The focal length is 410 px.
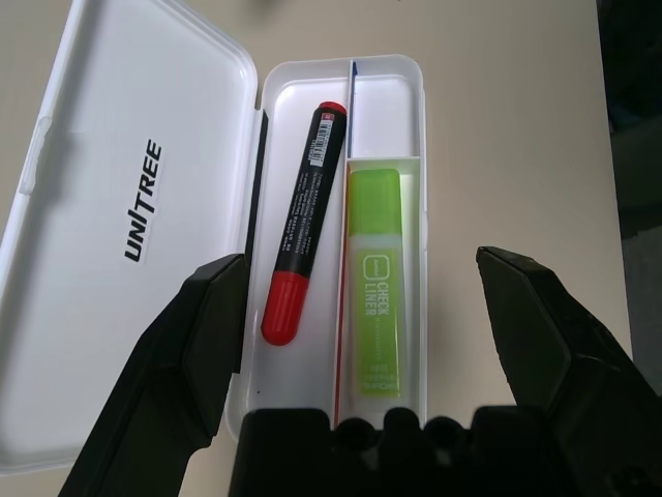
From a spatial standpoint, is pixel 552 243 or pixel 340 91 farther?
pixel 340 91

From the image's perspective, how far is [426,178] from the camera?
0.668 feet

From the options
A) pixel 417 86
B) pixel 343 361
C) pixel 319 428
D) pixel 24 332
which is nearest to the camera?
pixel 319 428

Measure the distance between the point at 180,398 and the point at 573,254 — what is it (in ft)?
0.586

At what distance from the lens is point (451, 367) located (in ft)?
0.589

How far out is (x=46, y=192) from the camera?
0.142 meters

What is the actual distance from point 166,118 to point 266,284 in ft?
0.291

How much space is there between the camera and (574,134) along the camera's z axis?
0.203 meters

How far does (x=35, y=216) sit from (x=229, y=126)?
0.102 meters

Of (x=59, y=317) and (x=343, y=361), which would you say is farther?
(x=343, y=361)

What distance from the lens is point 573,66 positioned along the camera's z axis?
214mm

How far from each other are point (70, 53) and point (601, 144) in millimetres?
235

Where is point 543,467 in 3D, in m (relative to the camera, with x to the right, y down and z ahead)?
(0.029, 0.030, 0.055)

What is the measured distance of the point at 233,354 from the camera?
11.2 cm

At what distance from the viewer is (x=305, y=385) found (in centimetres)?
18.2

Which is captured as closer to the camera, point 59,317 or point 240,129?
point 59,317

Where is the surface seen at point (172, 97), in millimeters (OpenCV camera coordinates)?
(-73, -70, 187)

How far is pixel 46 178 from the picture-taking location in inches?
5.60

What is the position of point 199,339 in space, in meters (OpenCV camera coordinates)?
(-0.028, 0.019, 0.088)

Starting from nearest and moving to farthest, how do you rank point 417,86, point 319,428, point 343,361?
point 319,428 → point 343,361 → point 417,86

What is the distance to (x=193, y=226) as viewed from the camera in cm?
18.8

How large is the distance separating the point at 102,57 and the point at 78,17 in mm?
15

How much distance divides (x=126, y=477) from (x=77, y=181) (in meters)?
0.121
